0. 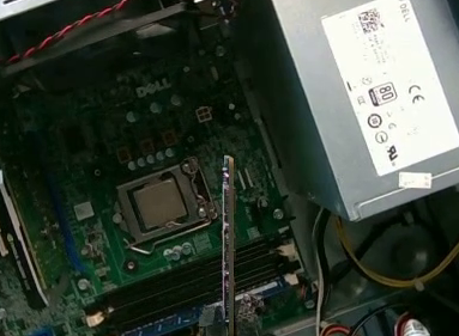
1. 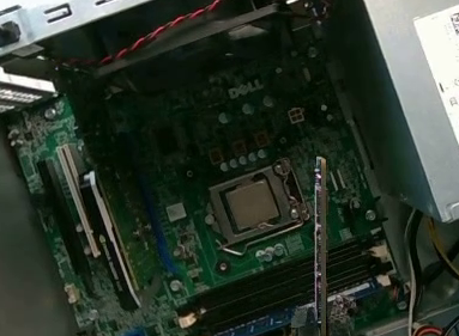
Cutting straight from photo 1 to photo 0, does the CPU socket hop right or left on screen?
left
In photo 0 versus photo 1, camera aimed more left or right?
right
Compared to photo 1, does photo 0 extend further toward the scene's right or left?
right
